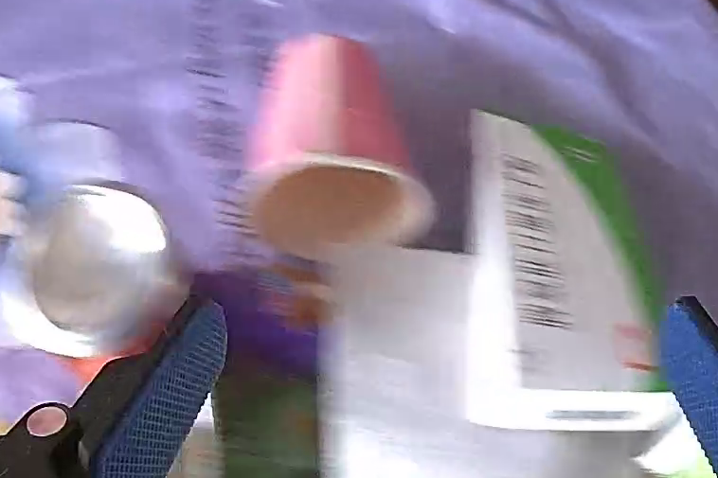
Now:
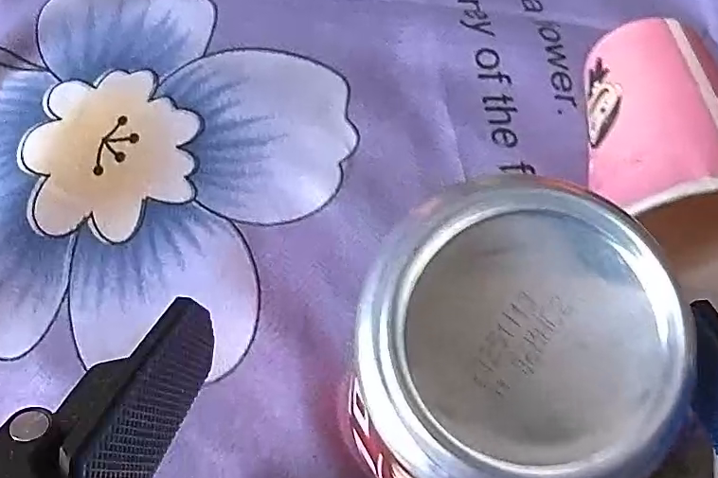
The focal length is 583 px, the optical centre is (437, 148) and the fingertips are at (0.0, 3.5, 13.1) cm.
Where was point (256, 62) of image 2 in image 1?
[52, 132]
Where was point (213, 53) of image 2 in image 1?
[30, 130]
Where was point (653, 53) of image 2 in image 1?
[297, 67]
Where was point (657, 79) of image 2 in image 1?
[292, 87]
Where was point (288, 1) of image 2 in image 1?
[81, 82]
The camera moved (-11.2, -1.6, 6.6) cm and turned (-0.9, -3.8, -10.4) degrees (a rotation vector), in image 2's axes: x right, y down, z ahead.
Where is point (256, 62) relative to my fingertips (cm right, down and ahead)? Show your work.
In image 1: (52, 132)
Lens distortion: too large to triangulate
Estimated depth ≈ 20.7 cm
Right of the camera ≈ -6.7 cm
Down from the camera ≈ -3.2 cm
Offset = (right, down, depth) - fingertips = (-6.7, -3.2, 20.7) - (0.0, 3.5, 13.1) = (-6.7, -6.7, 7.6) cm
Between the fingers? no
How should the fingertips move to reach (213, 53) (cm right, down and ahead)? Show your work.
In image 1: (30, 130)
Lens distortion: too large to triangulate
Estimated depth ≈ 20.5 cm
Right of the camera ≈ -8.4 cm
Down from the camera ≈ -3.6 cm
Offset = (right, down, depth) - fingertips = (-8.4, -3.6, 20.5) - (0.0, 3.5, 13.1) = (-8.4, -7.1, 7.4) cm
Between the fingers? no
